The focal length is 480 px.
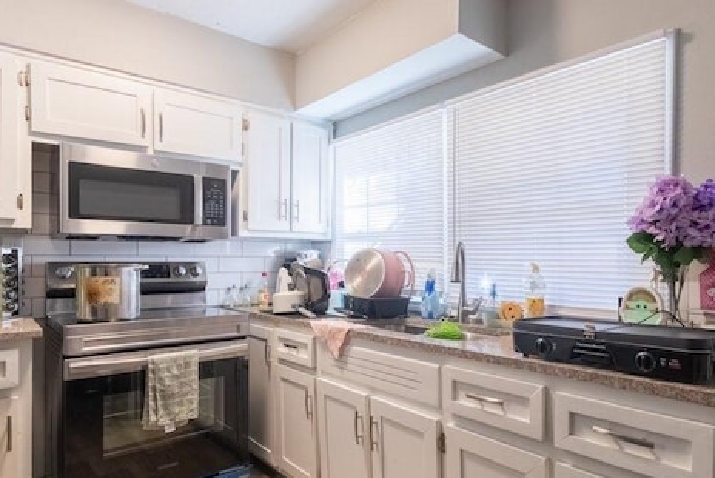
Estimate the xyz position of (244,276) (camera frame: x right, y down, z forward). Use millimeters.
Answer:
(-704, 242, 3116)

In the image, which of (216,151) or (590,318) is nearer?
(590,318)

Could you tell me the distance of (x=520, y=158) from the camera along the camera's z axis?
2.12 metres

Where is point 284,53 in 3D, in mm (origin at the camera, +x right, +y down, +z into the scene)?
(-442, -1146, 3084)

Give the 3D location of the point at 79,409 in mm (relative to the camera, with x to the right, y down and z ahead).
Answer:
(-1085, 672, 1978)

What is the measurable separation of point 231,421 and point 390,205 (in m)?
1.41

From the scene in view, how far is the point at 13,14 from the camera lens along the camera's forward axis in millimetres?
2317

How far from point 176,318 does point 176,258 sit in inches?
26.9

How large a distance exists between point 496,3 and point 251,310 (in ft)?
6.43

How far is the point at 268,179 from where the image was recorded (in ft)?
9.79

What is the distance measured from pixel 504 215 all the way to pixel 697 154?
805 mm

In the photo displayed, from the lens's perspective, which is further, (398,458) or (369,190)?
(369,190)

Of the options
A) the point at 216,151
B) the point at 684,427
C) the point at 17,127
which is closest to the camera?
the point at 684,427

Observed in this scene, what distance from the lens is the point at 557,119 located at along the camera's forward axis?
1.97 meters

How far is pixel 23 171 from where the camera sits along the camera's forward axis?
227 cm

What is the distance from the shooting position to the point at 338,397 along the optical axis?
2.00 metres

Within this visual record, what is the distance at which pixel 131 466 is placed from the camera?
6.92ft

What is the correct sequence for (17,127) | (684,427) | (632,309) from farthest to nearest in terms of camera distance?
(17,127), (632,309), (684,427)

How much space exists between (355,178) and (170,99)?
112cm

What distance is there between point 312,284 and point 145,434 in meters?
1.00

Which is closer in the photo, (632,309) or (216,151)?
(632,309)

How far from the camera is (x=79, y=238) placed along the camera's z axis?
2571mm

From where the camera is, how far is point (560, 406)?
48.6 inches
